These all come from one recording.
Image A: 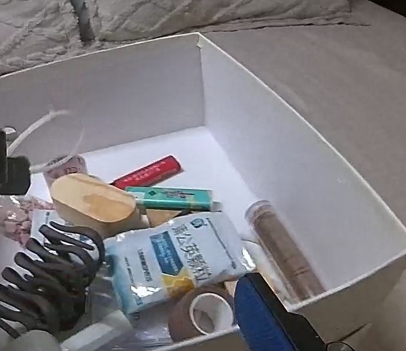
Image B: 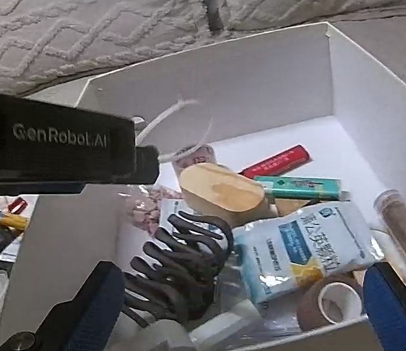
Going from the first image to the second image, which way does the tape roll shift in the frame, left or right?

right

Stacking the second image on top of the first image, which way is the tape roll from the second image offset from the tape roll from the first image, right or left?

right

